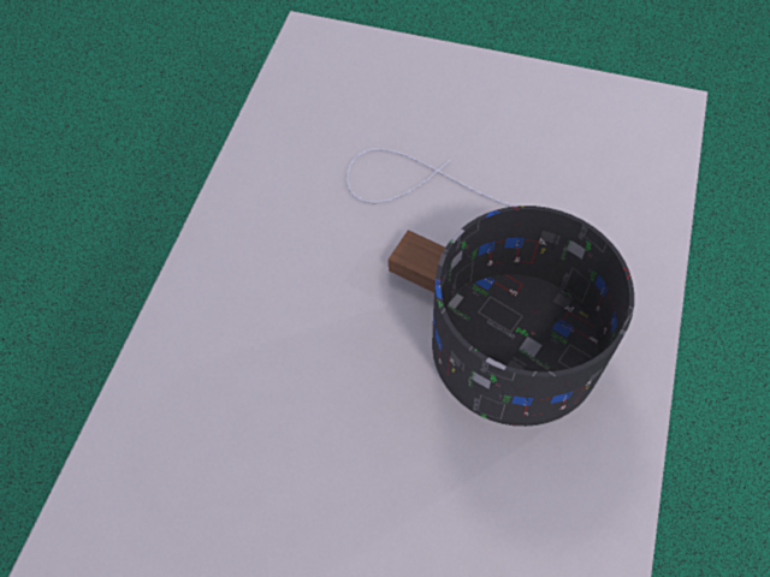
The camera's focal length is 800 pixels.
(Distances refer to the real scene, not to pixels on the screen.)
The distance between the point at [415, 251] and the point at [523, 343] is 5.9 inches.
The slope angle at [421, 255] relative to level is 0°.
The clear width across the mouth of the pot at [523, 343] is 6.7 inches.
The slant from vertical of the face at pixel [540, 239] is 1°.
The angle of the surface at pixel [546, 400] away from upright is 1°.
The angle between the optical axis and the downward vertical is 30°.
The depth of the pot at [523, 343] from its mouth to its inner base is 4.6 inches.
